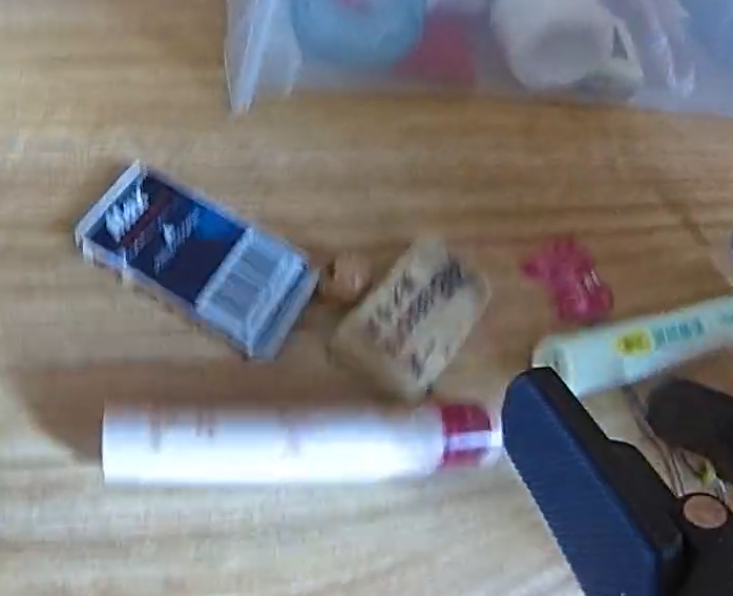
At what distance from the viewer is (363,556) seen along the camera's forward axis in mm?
133

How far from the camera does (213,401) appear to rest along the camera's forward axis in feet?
0.451

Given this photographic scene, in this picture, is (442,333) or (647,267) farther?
(647,267)

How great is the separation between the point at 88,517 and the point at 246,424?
0.038 m

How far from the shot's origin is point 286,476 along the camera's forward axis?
123 mm

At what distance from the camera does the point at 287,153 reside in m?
0.173

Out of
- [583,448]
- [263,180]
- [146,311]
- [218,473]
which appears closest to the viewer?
[583,448]

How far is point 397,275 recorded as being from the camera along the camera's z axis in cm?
15.4

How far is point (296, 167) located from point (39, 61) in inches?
3.28

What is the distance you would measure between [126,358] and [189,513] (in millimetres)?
37

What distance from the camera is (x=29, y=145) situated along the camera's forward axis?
149 mm

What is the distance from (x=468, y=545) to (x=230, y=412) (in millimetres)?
64

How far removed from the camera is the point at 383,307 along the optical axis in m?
0.149

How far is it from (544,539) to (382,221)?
0.094 m

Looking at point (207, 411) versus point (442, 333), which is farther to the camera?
point (442, 333)

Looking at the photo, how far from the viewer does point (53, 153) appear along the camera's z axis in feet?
0.492

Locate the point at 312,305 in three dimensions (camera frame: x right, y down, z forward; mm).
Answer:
(-13, 2, 154)

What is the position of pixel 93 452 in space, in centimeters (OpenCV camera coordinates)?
(-5.5, 3.4, 12.4)

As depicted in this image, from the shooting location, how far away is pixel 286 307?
146 mm

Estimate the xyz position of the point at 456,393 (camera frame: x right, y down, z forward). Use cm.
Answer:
(2.2, 2.4, 15.7)

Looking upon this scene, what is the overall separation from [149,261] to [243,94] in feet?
0.195

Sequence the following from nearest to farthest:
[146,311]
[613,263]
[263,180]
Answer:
1. [146,311]
2. [263,180]
3. [613,263]

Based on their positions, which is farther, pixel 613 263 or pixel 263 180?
pixel 613 263
